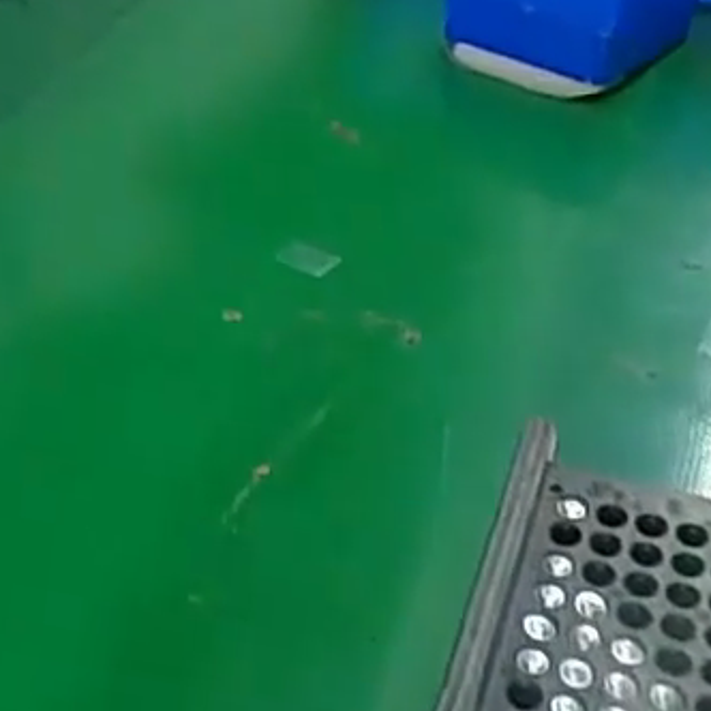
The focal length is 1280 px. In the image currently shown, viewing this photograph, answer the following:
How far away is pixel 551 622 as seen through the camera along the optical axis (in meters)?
0.186

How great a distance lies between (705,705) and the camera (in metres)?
0.176

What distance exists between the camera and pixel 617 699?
177 mm

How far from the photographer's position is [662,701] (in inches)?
6.95

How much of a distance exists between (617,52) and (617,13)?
11 millimetres

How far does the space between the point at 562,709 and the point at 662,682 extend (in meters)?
0.015

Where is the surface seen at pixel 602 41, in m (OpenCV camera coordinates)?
(0.062, -0.078, 0.319)

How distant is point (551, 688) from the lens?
178mm

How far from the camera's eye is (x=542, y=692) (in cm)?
17.7

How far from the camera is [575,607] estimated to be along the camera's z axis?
0.618 ft

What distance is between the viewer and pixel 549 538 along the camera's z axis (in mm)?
198

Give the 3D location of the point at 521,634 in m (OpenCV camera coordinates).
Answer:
(0.023, 0.039, 0.185)

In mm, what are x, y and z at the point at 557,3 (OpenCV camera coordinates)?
(51, -88, 320)

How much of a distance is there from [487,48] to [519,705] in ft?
0.682

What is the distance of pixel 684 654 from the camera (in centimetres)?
18.2
